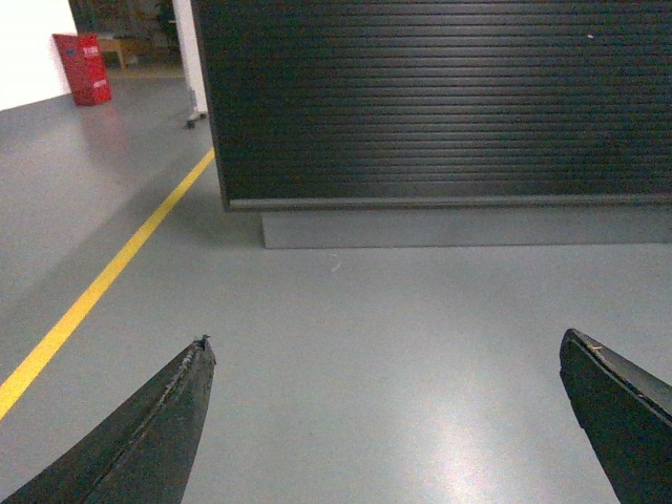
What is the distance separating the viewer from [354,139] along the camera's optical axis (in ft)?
3.392

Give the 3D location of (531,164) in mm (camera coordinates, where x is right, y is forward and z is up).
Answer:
(508, 1162, 268)

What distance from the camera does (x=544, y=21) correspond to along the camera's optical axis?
94.5cm

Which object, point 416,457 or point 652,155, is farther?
point 652,155

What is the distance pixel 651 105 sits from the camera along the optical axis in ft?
3.751

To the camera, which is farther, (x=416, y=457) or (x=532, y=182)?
(x=532, y=182)

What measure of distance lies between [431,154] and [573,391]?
1165 millimetres

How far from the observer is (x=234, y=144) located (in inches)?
44.38

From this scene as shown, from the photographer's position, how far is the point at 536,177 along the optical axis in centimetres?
109.5

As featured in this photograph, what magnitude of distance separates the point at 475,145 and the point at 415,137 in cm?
14.9

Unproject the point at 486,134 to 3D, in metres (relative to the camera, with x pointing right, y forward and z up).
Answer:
(0.341, 1.031, 0.310)

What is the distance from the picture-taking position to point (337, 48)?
0.975 m

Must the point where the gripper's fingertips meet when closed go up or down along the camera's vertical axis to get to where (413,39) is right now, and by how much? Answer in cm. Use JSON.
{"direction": "up", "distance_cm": 53.2}

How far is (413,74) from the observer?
99.4cm

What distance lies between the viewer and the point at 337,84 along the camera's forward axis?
3.290ft

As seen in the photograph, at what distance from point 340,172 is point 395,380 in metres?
0.526

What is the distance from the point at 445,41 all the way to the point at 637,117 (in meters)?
0.616

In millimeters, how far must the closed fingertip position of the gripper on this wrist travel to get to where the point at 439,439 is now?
702

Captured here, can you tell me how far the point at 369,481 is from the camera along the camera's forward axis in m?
0.656

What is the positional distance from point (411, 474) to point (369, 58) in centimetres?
86.9

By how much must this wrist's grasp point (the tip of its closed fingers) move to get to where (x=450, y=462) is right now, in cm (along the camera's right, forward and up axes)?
(16.1, 58.9, -30.5)

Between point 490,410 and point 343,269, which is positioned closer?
point 490,410

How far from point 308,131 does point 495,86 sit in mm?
448

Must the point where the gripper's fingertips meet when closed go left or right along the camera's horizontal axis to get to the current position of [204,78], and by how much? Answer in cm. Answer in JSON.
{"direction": "left", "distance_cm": 35.9}

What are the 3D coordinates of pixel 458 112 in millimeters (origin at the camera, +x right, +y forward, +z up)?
(265, 1008, 355)
